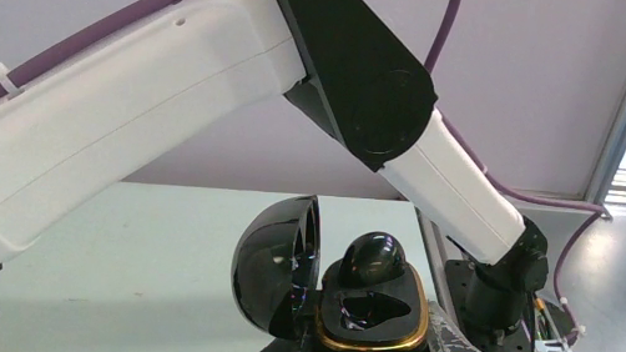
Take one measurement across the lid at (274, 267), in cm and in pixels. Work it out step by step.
True span ≈ 1.8 cm
Edges: (232, 267), (317, 267)
Span in pixels = 317 − 232 = 85 px
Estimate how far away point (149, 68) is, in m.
0.239
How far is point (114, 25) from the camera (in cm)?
25.0
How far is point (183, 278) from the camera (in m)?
0.596
